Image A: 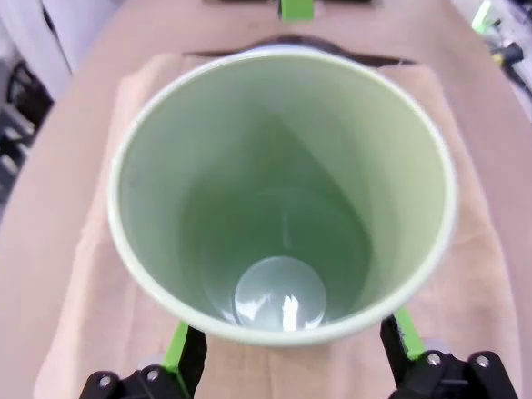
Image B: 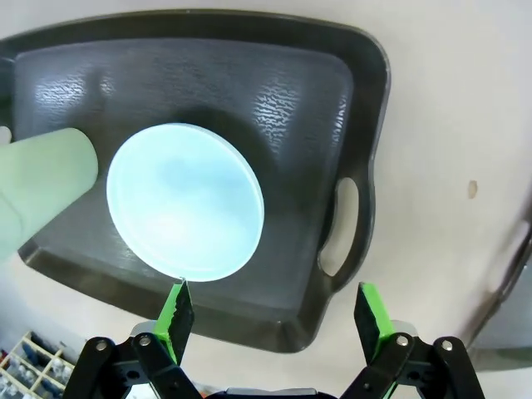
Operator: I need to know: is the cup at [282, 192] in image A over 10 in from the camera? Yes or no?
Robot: No.
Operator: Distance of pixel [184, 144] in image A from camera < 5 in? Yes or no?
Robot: Yes.
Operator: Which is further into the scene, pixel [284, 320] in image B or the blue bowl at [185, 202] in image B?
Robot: Pixel [284, 320] in image B is farther.
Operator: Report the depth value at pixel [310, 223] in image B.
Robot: Close to 9.5 in.
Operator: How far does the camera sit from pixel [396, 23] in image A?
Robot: Depth: 16.1 in.
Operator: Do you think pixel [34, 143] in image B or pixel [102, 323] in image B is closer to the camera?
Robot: Pixel [34, 143] in image B is nearer.
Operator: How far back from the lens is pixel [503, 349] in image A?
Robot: It's roughly 6.6 in from the lens.
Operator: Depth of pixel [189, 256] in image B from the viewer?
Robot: That's 8.3 in.
